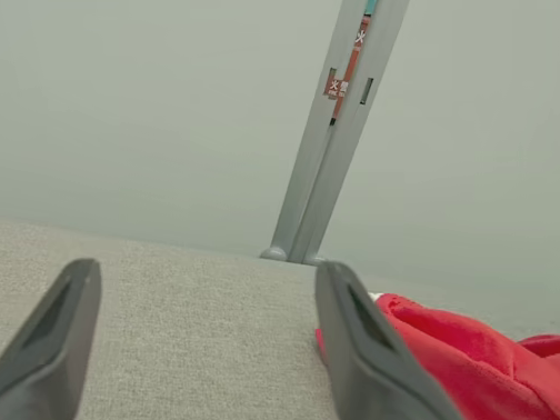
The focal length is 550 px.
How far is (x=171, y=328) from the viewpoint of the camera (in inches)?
13.29

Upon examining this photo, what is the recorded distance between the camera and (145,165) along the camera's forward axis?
0.721m

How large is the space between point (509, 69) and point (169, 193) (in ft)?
1.549

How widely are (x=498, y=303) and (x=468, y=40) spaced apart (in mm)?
364

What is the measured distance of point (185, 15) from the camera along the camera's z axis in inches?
25.91

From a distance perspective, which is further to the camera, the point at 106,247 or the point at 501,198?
the point at 501,198

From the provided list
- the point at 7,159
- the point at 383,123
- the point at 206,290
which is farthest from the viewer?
the point at 383,123

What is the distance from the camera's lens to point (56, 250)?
39.7 centimetres

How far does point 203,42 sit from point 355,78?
200 mm

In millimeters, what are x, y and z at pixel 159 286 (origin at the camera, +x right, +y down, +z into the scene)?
(-87, 55, 383)

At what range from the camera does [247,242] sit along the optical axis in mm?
798

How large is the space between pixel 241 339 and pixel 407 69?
507 mm

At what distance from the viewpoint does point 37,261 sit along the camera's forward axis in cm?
37.2

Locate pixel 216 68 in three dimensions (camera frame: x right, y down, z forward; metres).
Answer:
(-0.081, -0.178, 0.690)

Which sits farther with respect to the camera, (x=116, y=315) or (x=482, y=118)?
(x=482, y=118)

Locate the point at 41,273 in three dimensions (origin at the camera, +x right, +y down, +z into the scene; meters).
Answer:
(-0.165, 0.044, 0.356)

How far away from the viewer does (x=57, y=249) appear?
15.65 inches

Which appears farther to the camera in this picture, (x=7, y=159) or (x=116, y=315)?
(x=7, y=159)

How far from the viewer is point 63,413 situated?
7.8 cm

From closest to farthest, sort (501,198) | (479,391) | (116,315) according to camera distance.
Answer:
(479,391) → (116,315) → (501,198)

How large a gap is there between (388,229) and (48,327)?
2.536 ft

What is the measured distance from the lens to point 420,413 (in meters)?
0.075

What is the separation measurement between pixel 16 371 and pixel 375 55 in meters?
0.705
